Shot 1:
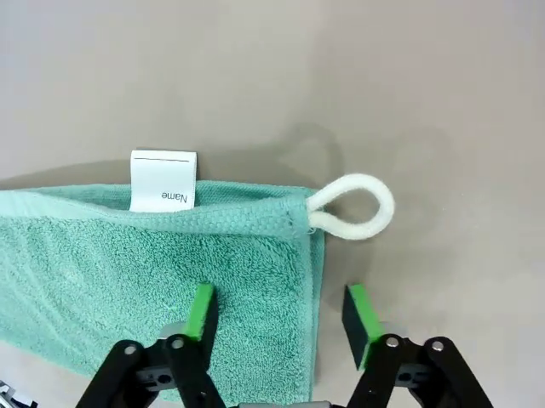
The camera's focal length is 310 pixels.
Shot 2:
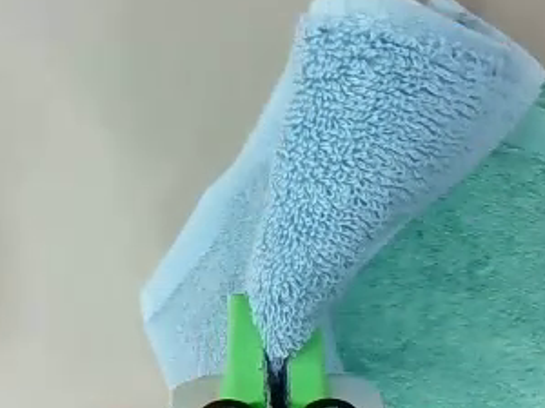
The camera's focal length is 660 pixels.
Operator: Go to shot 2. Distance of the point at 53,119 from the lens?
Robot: Estimated at 15.2 inches.
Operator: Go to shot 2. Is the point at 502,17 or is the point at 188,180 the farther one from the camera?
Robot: It's the point at 188,180.
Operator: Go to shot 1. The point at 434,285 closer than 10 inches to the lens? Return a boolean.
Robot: True
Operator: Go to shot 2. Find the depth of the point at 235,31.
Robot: Its depth is about 12.8 inches.
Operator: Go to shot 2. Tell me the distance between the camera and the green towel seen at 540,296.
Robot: Estimated at 9.9 inches.
